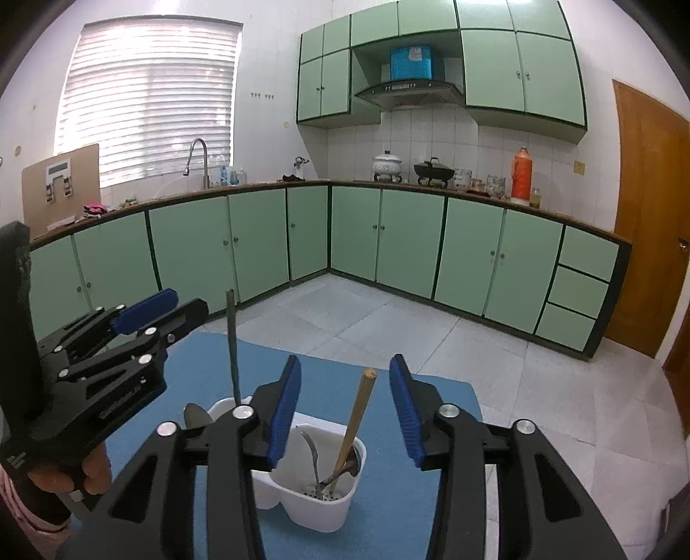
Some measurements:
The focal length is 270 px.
Input: How long would a straight line from the mat located at [410, 496] to the white two-compartment utensil holder located at [319, 504] be? [cm] A rough figure will do. Write numbers in words.
Output: sixteen centimetres
Input: How long would a straight line from the grey tiled floor located at [431, 336] to the metal spoon located at [313, 452] be? [cm] A rough figure will do. Write numbers in words.
Output: one hundred thirty-seven centimetres
Input: How long would a straight line from the wooden-handled utensil located at [357, 422] to pixel [145, 343] be? [cm] A rough figure will do. Write numbers in words.
Output: thirteen centimetres
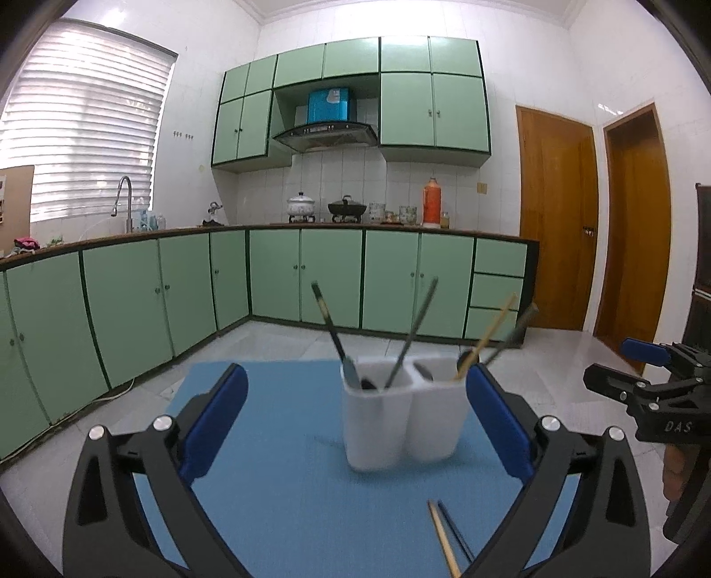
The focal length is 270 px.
Input: How long would a straight line from the blue mat located at [275, 445] to the grey handle located at [415, 327] be? [cm] A rough figure will do. Write numbers in words.
Output: twenty-four centimetres
Input: How long would a straight line from pixel [179, 169] to the holder located at [401, 416] be? [cm] A rough figure will do. Write numbers in words.
Output: two hundred forty-two centimetres
Input: How long would a straight line from pixel [138, 311] to pixel [158, 253] be? [cm] A rough figure will do. Write numbers in words.
Output: thirty-three centimetres
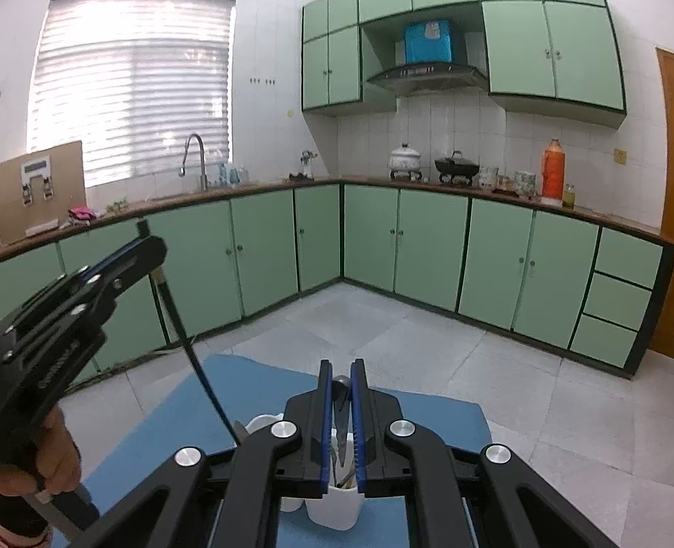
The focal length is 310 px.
Input: How long would a straight line from the spoon located at [341, 399] to the white holder located at [337, 504] be? [cm] A rough figure will do. Write numbers in words.
Output: twenty-four centimetres
Input: How long would a straight line from pixel [391, 365] to the blue mat located at [178, 430] be? [cm] A rough figure will do. Write numbers in words.
Output: one hundred fifteen centimetres
Input: How long would a straight line from pixel [340, 294] to pixel [378, 312] be? [cm] A rough figure will do. Write numbers in words.
Output: thirty-nine centimetres
